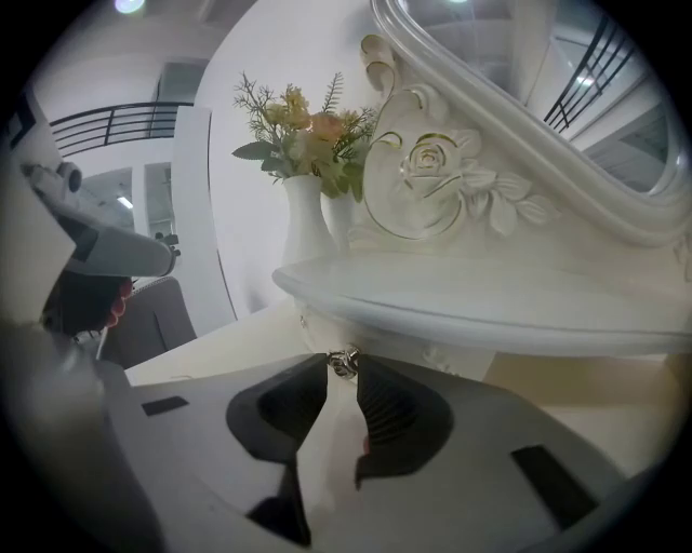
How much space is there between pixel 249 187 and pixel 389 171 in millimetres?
487

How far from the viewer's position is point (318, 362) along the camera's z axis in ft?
0.296

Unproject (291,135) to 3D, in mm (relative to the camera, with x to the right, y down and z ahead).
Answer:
(-69, -172, 163)

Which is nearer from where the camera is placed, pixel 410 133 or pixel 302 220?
pixel 410 133

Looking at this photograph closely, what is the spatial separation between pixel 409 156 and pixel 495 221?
108 millimetres

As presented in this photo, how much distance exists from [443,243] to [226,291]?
1.288 meters

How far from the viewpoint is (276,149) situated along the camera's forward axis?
0.167m

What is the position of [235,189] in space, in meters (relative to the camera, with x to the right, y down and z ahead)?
(-0.436, -0.329, 0.527)

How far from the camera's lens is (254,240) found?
0.507 m

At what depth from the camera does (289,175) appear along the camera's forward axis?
0.639 ft

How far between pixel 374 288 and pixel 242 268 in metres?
0.753

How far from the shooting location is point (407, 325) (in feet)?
0.218

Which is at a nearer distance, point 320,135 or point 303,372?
point 303,372

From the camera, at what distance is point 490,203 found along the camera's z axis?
120mm

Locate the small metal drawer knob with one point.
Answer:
[344,363]

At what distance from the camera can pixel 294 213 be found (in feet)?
0.727

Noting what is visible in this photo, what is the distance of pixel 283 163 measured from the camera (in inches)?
6.81

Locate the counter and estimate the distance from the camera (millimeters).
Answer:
(488,302), 61 millimeters
